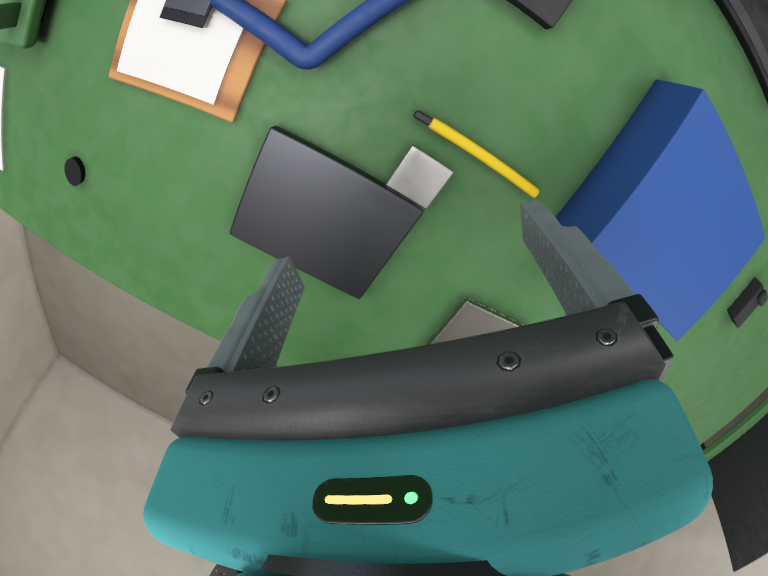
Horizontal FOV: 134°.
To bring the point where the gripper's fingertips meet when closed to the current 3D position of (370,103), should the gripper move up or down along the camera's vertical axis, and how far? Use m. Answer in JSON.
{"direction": "up", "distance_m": 0.158}

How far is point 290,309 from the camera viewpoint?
14.7 cm

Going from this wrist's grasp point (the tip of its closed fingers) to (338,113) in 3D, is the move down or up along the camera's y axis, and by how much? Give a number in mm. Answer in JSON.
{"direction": "up", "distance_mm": 151}

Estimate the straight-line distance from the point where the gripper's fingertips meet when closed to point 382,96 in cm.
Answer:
20.5

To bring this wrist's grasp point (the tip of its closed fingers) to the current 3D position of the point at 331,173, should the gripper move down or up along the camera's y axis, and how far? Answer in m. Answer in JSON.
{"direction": "up", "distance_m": 0.094}

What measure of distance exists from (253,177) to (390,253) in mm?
171

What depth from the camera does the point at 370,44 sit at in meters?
0.24

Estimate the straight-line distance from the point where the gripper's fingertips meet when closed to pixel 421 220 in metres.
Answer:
0.21

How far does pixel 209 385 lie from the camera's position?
2.95 inches

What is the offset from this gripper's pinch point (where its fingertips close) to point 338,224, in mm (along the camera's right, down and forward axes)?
(-58, -48, 191)

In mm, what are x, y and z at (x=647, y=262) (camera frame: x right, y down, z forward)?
(286, -28, 275)

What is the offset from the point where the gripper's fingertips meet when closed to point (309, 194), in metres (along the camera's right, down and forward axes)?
(-0.087, -0.077, 0.172)

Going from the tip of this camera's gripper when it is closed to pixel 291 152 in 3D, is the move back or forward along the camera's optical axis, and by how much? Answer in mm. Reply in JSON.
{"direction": "forward", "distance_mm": 145}

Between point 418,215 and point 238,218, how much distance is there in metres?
0.20

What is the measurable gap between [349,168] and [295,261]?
129mm

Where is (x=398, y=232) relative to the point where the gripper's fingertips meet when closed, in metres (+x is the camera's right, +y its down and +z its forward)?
(0.006, -0.040, 0.194)

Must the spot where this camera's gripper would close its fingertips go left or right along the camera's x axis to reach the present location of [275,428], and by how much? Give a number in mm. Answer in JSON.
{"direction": "left", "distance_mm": 32}

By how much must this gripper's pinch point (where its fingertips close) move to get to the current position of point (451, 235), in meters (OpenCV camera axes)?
(0.067, -0.040, 0.211)

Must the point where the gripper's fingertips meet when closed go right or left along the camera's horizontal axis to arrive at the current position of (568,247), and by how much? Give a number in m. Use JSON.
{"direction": "right", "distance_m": 0.053}

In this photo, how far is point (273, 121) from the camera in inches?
11.46
